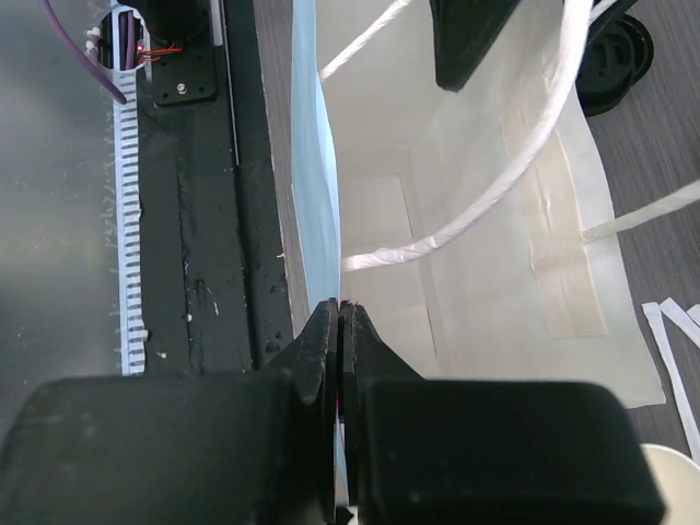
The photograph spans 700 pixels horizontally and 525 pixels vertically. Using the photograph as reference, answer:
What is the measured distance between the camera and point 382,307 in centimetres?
41.2

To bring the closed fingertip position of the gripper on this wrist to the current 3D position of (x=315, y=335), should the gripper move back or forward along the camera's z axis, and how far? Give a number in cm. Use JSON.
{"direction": "back", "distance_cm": 4.0}

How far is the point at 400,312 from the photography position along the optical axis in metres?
0.411

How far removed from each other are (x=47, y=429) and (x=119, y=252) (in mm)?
459

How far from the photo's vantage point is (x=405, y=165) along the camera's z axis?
1.394 ft

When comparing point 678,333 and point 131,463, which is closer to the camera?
point 131,463

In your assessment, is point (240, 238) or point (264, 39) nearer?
point (240, 238)

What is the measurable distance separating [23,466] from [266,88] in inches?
19.41

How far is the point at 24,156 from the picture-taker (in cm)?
46.4

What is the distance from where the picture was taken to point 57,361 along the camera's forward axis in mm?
417

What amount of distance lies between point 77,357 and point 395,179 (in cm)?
36.1

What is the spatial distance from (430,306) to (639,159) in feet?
0.874

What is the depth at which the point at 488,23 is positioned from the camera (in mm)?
159

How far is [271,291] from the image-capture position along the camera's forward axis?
0.429m

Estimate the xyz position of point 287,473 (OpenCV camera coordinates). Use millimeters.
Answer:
(-7, 22, 43)

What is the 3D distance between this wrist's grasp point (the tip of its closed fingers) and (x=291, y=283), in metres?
0.280

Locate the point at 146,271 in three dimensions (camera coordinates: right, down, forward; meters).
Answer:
(-0.207, 0.010, 0.430)

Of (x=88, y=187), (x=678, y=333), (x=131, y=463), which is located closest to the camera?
(x=131, y=463)

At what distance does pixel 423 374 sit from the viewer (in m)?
0.396

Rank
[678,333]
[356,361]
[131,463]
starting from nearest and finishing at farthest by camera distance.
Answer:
[131,463]
[356,361]
[678,333]

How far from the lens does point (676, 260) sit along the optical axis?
41.1 cm

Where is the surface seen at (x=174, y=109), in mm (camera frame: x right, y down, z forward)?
(-195, -167, 468)

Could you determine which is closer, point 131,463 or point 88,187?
point 131,463

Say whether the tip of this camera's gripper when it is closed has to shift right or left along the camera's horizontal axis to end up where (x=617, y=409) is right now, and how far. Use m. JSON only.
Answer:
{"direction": "right", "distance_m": 0.024}

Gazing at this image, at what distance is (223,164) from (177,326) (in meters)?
0.174

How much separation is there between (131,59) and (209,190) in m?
0.195

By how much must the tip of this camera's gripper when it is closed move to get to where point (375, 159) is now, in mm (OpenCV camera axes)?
(27, -120, 276)
